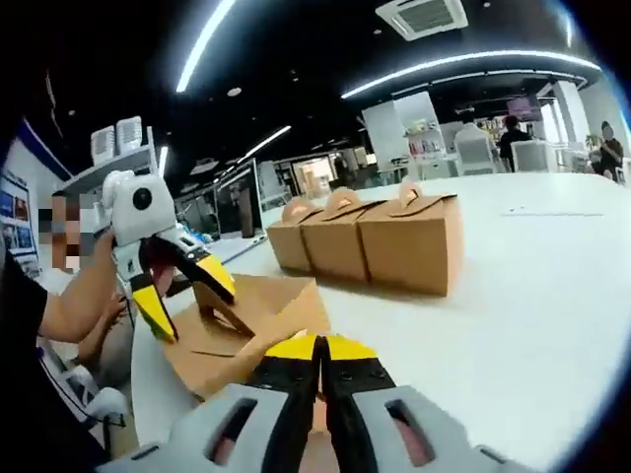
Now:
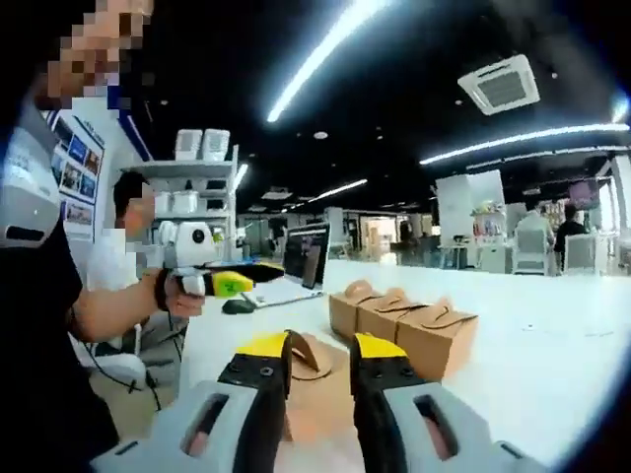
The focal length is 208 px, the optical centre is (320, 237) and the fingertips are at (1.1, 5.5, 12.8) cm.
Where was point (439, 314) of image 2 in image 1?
[408, 200]
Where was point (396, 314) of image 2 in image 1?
[351, 217]
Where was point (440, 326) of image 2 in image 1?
[416, 211]
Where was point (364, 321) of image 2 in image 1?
[313, 241]
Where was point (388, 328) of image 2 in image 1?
[346, 233]
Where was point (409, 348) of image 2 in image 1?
[384, 252]
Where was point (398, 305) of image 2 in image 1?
[349, 208]
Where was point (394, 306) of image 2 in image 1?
[345, 210]
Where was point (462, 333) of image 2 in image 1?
[451, 211]
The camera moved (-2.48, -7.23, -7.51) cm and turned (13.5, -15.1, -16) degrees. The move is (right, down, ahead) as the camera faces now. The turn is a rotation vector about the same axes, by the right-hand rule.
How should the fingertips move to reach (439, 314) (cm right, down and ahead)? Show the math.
In image 1: (408, 200)
Lens distortion: too large to triangulate
Depth by eye ~ 25.4 cm
Right of the camera ~ 17.4 cm
Down from the camera ~ 11.3 cm
Offset = (right, down, depth) - fingertips = (17.4, 11.3, 25.4) - (1.1, 5.5, 12.8) = (16.3, 5.8, 12.6) cm
If I closed now, would that point be between the fingertips? no
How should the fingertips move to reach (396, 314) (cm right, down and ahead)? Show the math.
In image 1: (351, 217)
Lens distortion: too large to triangulate
Depth by eye ~ 29.7 cm
Right of the camera ~ 12.1 cm
Down from the camera ~ 12.2 cm
Offset = (right, down, depth) - fingertips = (12.1, 12.2, 29.7) - (1.1, 5.5, 12.8) = (11.0, 6.7, 16.9) cm
If I closed now, would that point be between the fingertips? no
